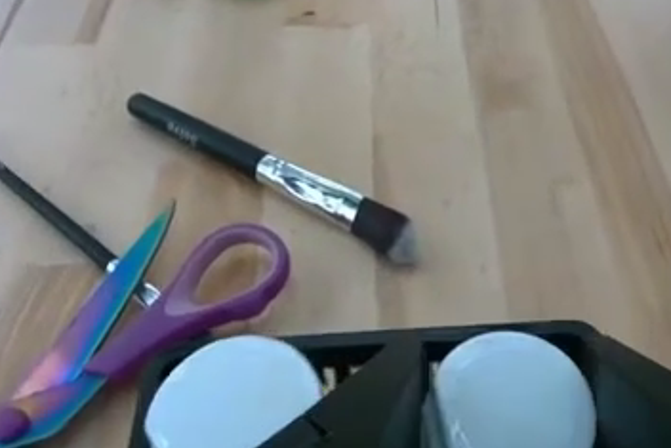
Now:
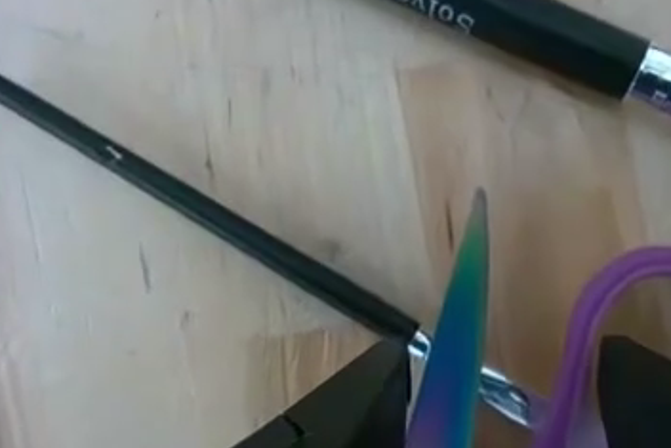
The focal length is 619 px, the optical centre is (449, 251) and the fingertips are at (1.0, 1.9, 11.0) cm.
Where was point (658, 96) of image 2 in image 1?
[270, 174]
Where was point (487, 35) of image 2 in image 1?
[201, 147]
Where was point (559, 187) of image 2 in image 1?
[219, 217]
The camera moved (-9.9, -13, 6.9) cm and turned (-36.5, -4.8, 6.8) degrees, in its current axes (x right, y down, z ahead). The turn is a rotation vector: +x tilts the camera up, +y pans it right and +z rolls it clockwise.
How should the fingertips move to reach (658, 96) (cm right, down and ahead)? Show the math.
Same point in image 1: (270, 174)
Lens distortion: small
With the camera's turn undone = (270, 174) rotated by (36.5, 4.8, -6.8) degrees = (236, -296)
Shift in x = 236 - 658 = -422 px
Pixels from centre = 236 - 449 = -213 px
Depth = (focal length * move right - pixels from centre * move ahead) / shift = (619 * (-9.9) - (-213) * 6.9) / (-422) = (-6128.1 - (-1469.7)) / (-422) = -4658.4 / (-422) = 11.0 cm
Right of the camera = (x - centre x) * depth / focal length = (658 - 449) * 11.0 / 619 = 3.7 cm
Down from the camera = (y - centre y) * depth / focal length = (96 - 251) * 11.0 / 619 = -2.8 cm
Offset = (right, down, depth) - fingertips = (3.7, -2.8, 11.0) - (1.0, 1.9, 11.0) = (2.7, -4.7, 0.0) cm
Would the fingertips close on that exact spot? no
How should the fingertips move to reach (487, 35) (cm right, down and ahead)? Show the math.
Same point in image 1: (201, 147)
Lens distortion: small
With the camera's turn undone = (201, 147) rotated by (36.5, 4.8, -6.8) degrees = (136, -326)
Shift in y = -326 - 35 = -361 px
Pixels from centre = -326 - 251 = -577 px
Depth = (focal length * move down - pixels from centre * move ahead) / shift = (619 * (-13) - (-577) * 6.9) / (-361) = (-8047 - (-3981.3)) / (-361) = -4065.7 / (-361) = 11.3 cm
Right of the camera = (x - centre x) * depth / focal length = (487 - 449) * 11.3 / 619 = 0.7 cm
Down from the camera = (y - centre y) * depth / focal length = (35 - 251) * 11.3 / 619 = -3.9 cm
Offset = (right, down, depth) - fingertips = (0.7, -3.9, 11.3) - (1.0, 1.9, 11.0) = (-0.3, -5.8, 0.3) cm
Would the fingertips close on that exact spot? no
